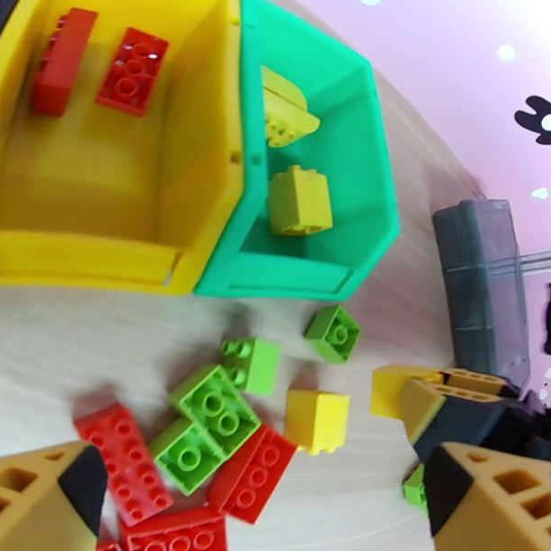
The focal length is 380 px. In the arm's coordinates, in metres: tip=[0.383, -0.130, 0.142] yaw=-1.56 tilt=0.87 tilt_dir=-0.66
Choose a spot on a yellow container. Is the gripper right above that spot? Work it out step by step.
Yellow container: pixel (99, 196)
Going straight down, the gripper lands at: (123, 401)
Error right in the image ≈ -0.022 m
Error up in the image ≈ 0.113 m
Image right, in the arm's axes = (cos(yaw), sin(yaw)) = (cos(-1.56), sin(-1.56)) = (0.011, -1.000)
Image up, in the arm's axes = (-sin(yaw), cos(yaw)) = (1.000, 0.011)
Move = error right × image right + error up × image up = -0.022 × (0.011, -1.000) + 0.113 × (1.000, 0.011) = (0.113, 0.023) m
Target = tip + move = (0.383, -0.130) + (0.113, 0.023) = (0.496, -0.107) m
Length of the move = √(0.113² + 0.023²) = 0.115 m
Lined up (within 0.02 m)? 0.115 ≥ 0.02, so no
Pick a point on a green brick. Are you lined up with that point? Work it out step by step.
Green brick: pixel (250, 360)
Going straight down, the gripper lands at: (123, 401)
Error right in the image ≈ 0.065 m
Error up in the image ≈ 0.025 m
Image right, in the arm's axes = (cos(yaw), sin(yaw)) = (cos(-1.56), sin(-1.56)) = (0.011, -1.000)
Image up, in the arm's axes = (-sin(yaw), cos(yaw)) = (1.000, 0.011)
Move = error right × image right + error up × image up = 0.065 × (0.011, -1.000) + 0.025 × (1.000, 0.011) = (0.026, -0.065) m
Target = tip + move = (0.383, -0.130) + (0.026, -0.065) = (0.409, -0.195) m
Length of the move = √(0.026² + (-0.065)²) = 0.070 m
Lined up (within 0.02 m)? 0.070 ≥ 0.02, so no
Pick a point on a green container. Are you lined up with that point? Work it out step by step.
Green container: pixel (255, 263)
Going straight down, the gripper lands at: (123, 401)
Error right in the image ≈ 0.057 m
Error up in the image ≈ 0.076 m
Image right, in the arm's axes = (cos(yaw), sin(yaw)) = (cos(-1.56), sin(-1.56)) = (0.011, -1.000)
Image up, in the arm's axes = (-sin(yaw), cos(yaw)) = (1.000, 0.011)
Move = error right × image right + error up × image up = 0.057 × (0.011, -1.000) + 0.076 × (1.000, 0.011) = (0.077, -0.056) m
Target = tip + move = (0.383, -0.130) + (0.077, -0.056) = (0.460, -0.186) m
Length of the move = √(0.077² + (-0.056)²) = 0.095 m
Lined up (within 0.02 m)? 0.095 ≥ 0.02, so no
